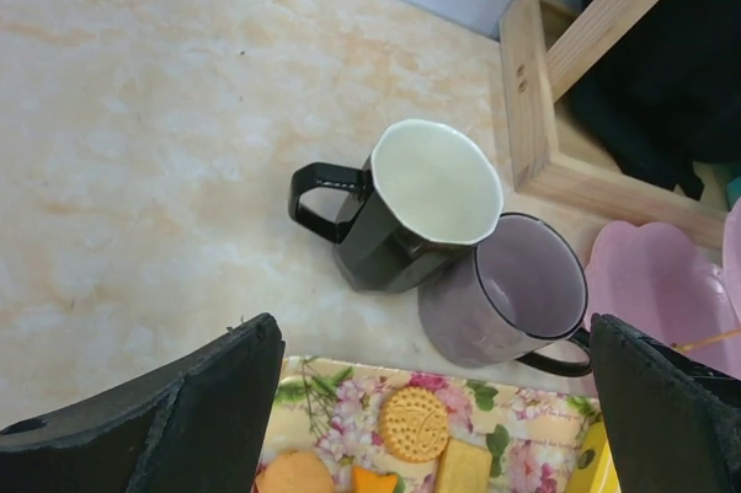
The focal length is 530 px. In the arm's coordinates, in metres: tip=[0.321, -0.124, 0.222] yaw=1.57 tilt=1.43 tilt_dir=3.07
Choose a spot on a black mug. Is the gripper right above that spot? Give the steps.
Black mug: pixel (395, 228)
Spot straight below the gripper: (283, 451)
Gap right in the picture ≈ 0.024 m
Gap up in the picture ≈ 0.100 m
Picture right, in the arm's axes = (cos(yaw), sin(yaw)) = (cos(1.57), sin(1.57)) = (0.001, 1.000)
Picture up, in the arm's axes = (-sin(yaw), cos(yaw)) = (-1.000, 0.001)
Move = gap right × picture right + gap up × picture up = 0.024 × (0.001, 1.000) + 0.100 × (-1.000, 0.001) = (-0.100, 0.024) m
New position = tip + move = (0.321, -0.124) + (-0.100, 0.024) = (0.221, -0.100) m
Length of the move = √((-0.100)² + 0.024²) = 0.103 m
Lined up (within 0.02 m)? 0.103 ≥ 0.02, so no
